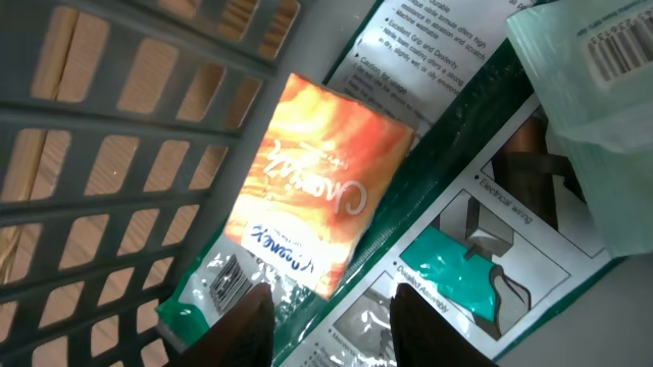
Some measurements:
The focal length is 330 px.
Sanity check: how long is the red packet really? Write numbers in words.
Seven centimetres.
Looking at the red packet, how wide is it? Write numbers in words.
Five centimetres.
